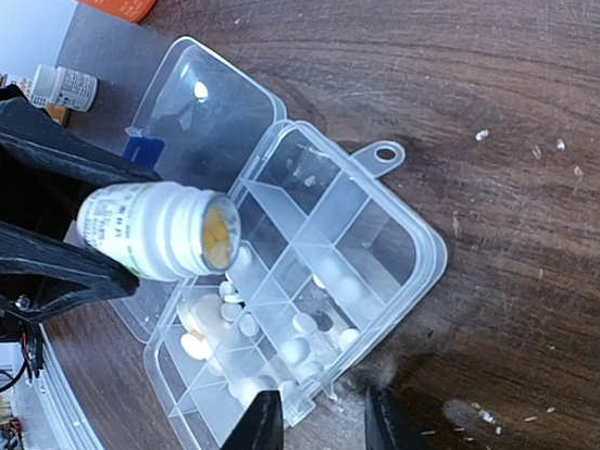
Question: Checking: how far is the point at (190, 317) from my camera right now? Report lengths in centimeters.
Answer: Approximately 14 cm.

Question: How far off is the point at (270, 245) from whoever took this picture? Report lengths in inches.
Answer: About 5 in.

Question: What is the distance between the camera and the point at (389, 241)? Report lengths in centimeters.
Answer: I'd estimate 10 cm.

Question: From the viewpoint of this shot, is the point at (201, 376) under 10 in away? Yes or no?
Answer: Yes

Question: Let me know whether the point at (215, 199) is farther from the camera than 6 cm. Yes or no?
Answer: Yes

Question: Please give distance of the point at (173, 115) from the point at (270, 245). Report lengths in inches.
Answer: 4 in or so.

